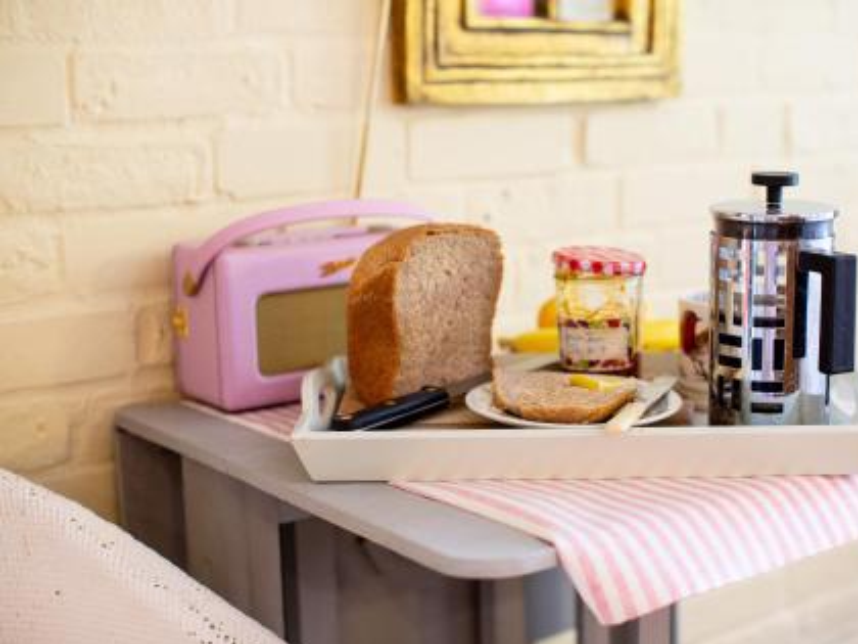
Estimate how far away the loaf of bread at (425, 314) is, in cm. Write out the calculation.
Endpoints: (421, 223), (421, 388)
Physical size ~ 14.1 cm
Size in the image = 388 - 223 = 165 px
Focal length ~ 1420 px
Distance from the camera = focal length * physical size / size in the image = 1420 * 14.1 / 165 = 121.3 cm
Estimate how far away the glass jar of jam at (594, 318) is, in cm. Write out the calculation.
Endpoints: (598, 245), (598, 373)
Physical size ~ 11.1 cm
Size in the image = 373 - 245 = 128 px
Distance from the camera = focal length * physical size / size in the image = 1420 * 11.1 / 128 = 123.1 cm
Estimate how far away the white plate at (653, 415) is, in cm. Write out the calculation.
Endpoints: (464, 405), (678, 413)
Physical size ~ 17.0 cm
Size in the image = sqrt((678 - 464)**2 + (413 - 405)**2) = 214 px
Distance from the camera = focal length * physical size / size in the image = 1420 * 17.0 / 214 = 112.8 cm
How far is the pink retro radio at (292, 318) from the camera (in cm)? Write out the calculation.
Endpoints: (180, 390), (427, 216)
Physical size ~ 28.0 cm
Size in the image = sqrt((427 - 180)**2 + (390 - 216)**2) = 302 px
Distance from the camera = focal length * physical size / size in the image = 1420 * 28.0 / 302 = 131.7 cm
